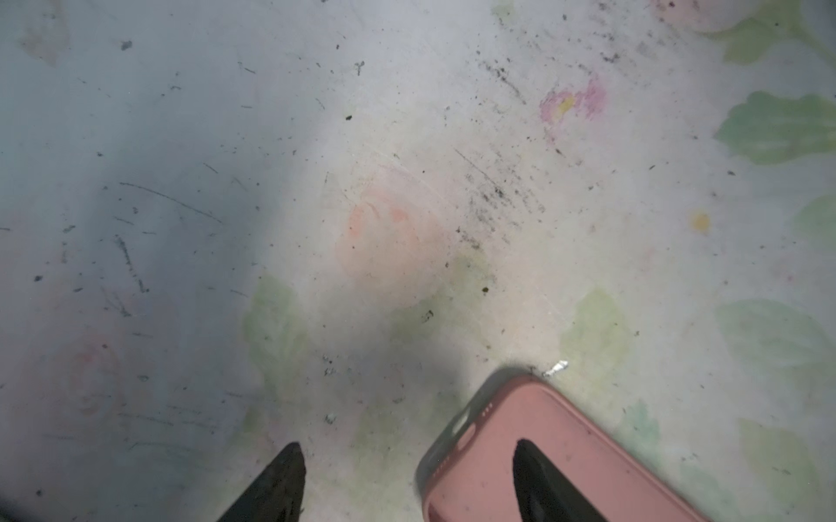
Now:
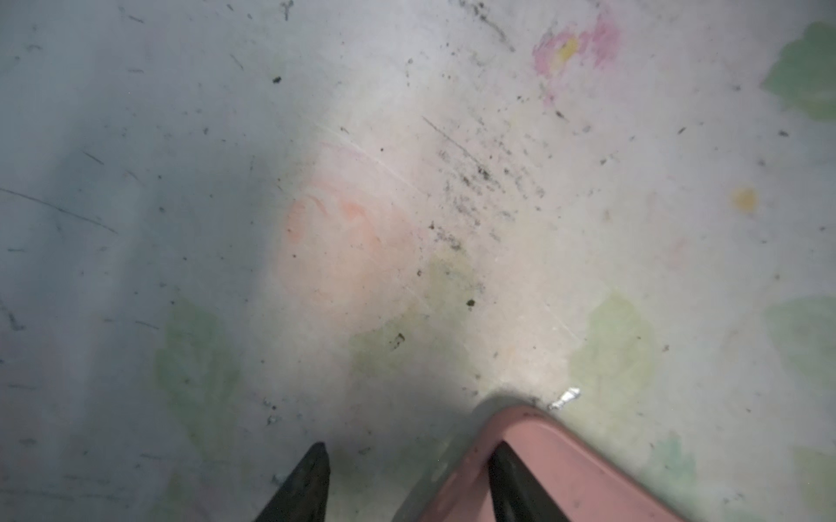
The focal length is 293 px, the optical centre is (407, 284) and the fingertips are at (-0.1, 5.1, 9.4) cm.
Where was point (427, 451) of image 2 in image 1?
[446, 403]
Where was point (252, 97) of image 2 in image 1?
[330, 129]
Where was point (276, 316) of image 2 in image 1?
[336, 292]
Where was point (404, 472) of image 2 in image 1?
[427, 419]
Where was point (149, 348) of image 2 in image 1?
[239, 311]
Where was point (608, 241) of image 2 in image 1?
[593, 248]
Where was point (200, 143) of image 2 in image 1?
[289, 161]
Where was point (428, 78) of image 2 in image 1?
[460, 120]
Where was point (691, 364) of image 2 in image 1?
[656, 347]
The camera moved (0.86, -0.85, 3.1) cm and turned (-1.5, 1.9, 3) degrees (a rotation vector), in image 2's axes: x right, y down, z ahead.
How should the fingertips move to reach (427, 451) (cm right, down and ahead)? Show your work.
In image 1: (446, 403)
Lens distortion: small
Without the rotation = (446, 403) rotated by (1.5, -1.9, -3) degrees = (442, 392)
Disparity in y = 392 - 451 = -59 px
Pixels from centre = 392 - 284 = 108 px
Depth = (focal length * move down - pixels from centre * move ahead) / disparity = (293 * (-0.85) - 108 * 3.1) / (-59) = (-249.05 - 334.8) / (-59) = -583.85 / (-59) = 9.9 cm
Right of the camera ~ 0.7 cm
Down from the camera ~ 5.2 cm
From the fingertips = (right, down, depth) - fingertips = (0.7, 5.2, 9.9) - (-0.1, 5.1, 9.4) = (0.8, 0.1, 0.5) cm
Between the fingers? yes
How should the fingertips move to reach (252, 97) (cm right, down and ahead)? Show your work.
In image 1: (330, 129)
Lens distortion: small
Without the rotation = (330, 129) rotated by (1.5, -1.9, -3) degrees = (310, 122)
Disparity in x = 310 - 252 = 58 px
Pixels from centre = 310 - 407 = -97 px
Depth = (focal length * move right - pixels from centre * move ahead) / disparity = (293 * 0.86 - (-97) * 3.1) / 58 = (251.98 - (-300.7)) / 58 = 552.68 / 58 = 9.5 cm
Right of the camera ~ -5.0 cm
Down from the camera ~ -5.7 cm
From the fingertips = (right, down, depth) - fingertips = (-5.0, -5.7, 9.5) - (-0.1, 5.1, 9.4) = (-4.9, -10.8, 0.1) cm
Between the fingers? no
